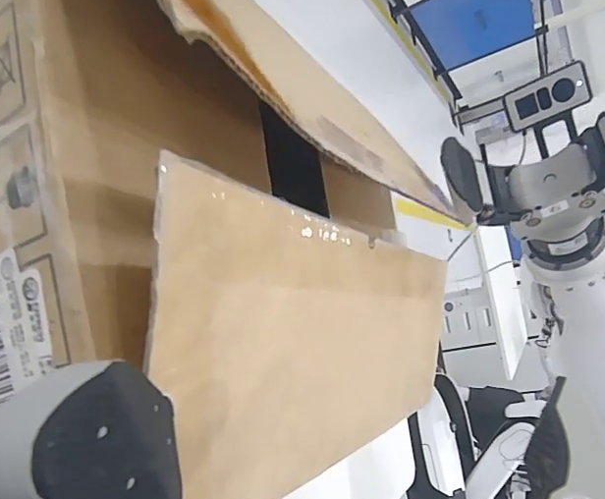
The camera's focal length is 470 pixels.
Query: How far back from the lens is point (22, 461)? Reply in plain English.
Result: It's about 75 millimetres away.
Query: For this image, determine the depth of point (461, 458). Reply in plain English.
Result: It's about 1932 millimetres away.
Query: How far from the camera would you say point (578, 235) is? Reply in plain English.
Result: I'd say 373 millimetres.
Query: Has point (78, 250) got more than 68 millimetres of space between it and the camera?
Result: Yes.
